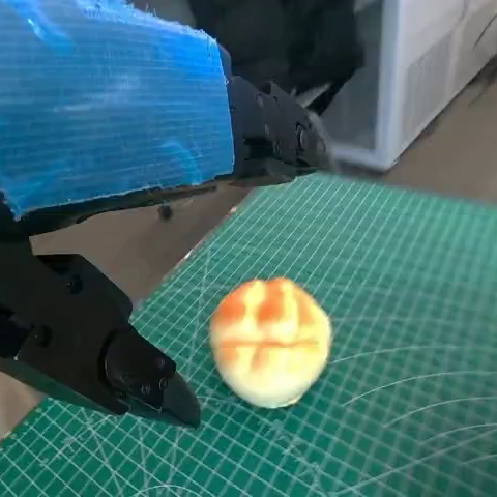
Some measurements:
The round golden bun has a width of 76 mm.
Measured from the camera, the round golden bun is 233 mm away.
